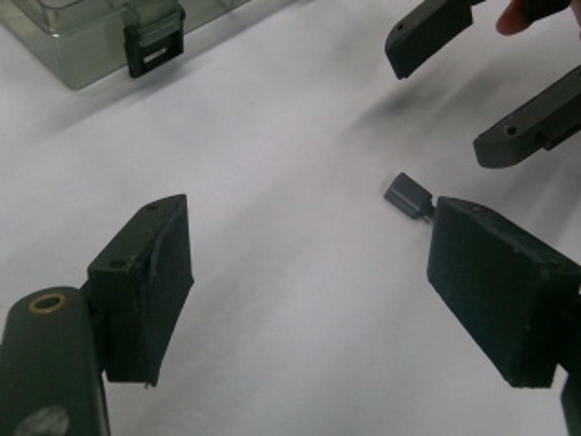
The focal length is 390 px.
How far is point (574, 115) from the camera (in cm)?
12.9
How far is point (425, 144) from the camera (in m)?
0.202
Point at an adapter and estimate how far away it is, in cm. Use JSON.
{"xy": [411, 193], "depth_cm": 17.7}
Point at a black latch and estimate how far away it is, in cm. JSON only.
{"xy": [151, 40], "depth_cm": 15.8}
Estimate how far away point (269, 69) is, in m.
0.197
